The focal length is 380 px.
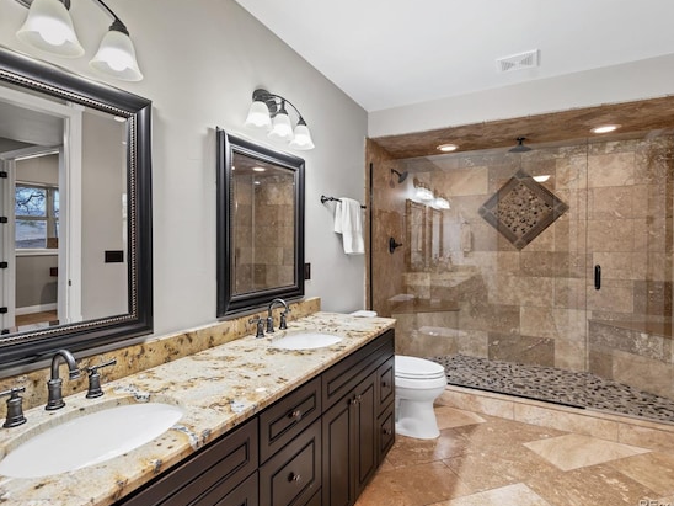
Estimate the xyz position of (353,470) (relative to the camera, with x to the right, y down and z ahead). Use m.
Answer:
(0.08, 1.03, 1.78)

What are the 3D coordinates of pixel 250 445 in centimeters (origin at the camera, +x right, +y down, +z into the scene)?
(-25, 55, 107)

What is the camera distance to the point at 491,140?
3.41 metres

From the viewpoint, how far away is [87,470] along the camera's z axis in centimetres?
74

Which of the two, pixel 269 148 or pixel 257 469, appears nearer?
pixel 257 469

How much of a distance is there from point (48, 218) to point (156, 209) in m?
0.39

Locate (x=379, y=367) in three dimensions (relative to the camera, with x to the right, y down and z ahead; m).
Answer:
(0.23, 0.63, 2.10)

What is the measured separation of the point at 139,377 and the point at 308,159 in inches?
64.7

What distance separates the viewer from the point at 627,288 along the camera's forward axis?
3414 mm

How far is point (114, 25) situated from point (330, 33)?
1.26m

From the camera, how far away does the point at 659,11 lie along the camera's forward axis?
201 cm

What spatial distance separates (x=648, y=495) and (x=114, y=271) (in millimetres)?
2802

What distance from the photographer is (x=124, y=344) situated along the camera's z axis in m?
1.33

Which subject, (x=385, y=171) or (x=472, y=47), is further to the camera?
(x=385, y=171)

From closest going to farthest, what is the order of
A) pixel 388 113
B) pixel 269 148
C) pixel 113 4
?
pixel 113 4 < pixel 269 148 < pixel 388 113

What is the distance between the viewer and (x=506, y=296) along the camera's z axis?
3.89 m

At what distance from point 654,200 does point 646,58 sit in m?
1.33

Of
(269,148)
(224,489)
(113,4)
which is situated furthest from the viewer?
(269,148)

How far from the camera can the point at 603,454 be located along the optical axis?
7.97 ft

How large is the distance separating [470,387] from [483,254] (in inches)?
55.2

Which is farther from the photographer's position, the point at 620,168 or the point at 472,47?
the point at 620,168

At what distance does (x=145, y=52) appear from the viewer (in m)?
1.40

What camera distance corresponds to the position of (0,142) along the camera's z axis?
38.9 inches
